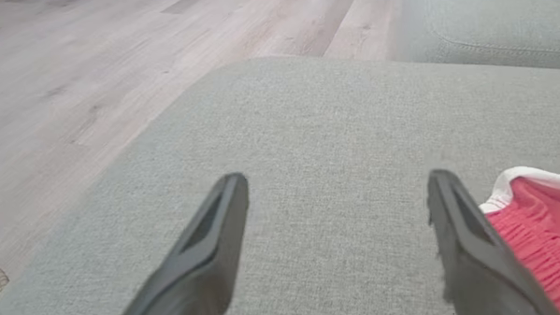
### How far away from the viewer does the spot at pixel (523,105) sit? I need it in inches. Answer in JSON.
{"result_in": 14.8}

### From the camera, how far is the spot at pixel (498,171)? I need it in inches. Answer in JSON.
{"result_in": 11.9}

### Find the depth of the spot at pixel (199,297). I need it in inches. Answer in JSON.
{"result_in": 3.1}

### What distance separates the spot at pixel (309,272) from the camera? I need it in inches. Answer in JSON.
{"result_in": 10.0}

### Would the spot at pixel (65,42) be more than 90 inches from the camera in this shot? Answer in JSON.
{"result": false}

### Tell me the depth offset from the spot at pixel (169,171) to the spot at pixel (543,74). I need it in inches. Answer in JSON.
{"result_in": 3.4}

